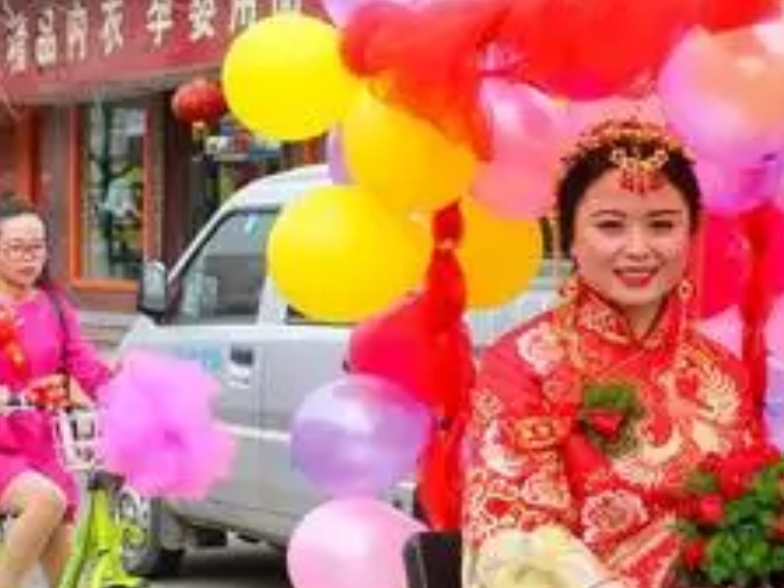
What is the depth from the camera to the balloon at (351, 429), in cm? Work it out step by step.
Opposite edges: (290, 437), (426, 437)
True size across the view ≈ 25.6 cm
Apparent size = 426 − 290 = 136 px
Focal length ≈ 1940 px
Depth = focal length × true size ÷ apparent size = 1940 × 25.6 ÷ 136 = 365.2 cm
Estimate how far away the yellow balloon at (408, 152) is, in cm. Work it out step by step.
Opposite edges: (343, 115), (466, 194)
True size across the view ≈ 26.0 cm
Apparent size = √((466 − 343)² + (194 − 115)²) = 146 px
Depth = focal length × true size ÷ apparent size = 1940 × 26.0 ÷ 146 = 345.5 cm
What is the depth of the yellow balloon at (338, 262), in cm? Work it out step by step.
Opposite edges: (266, 254), (429, 254)
True size across the view ≈ 31.0 cm
Apparent size = 429 − 266 = 163 px
Depth = focal length × true size ÷ apparent size = 1940 × 31.0 ÷ 163 = 369.0 cm
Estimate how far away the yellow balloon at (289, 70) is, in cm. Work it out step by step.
Opposite edges: (220, 81), (356, 81)
True size across the view ≈ 24.6 cm
Apparent size = 356 − 220 = 136 px
Depth = focal length × true size ÷ apparent size = 1940 × 24.6 ÷ 136 = 350.9 cm
